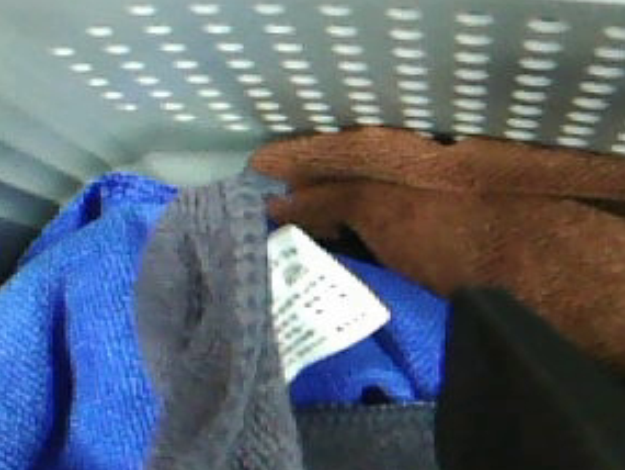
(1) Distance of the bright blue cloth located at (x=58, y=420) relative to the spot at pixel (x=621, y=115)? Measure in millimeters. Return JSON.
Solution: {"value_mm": 109}
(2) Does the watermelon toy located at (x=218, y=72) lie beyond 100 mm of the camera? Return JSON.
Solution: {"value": null}
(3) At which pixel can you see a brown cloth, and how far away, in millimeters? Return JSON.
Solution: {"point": [604, 266], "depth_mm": 213}
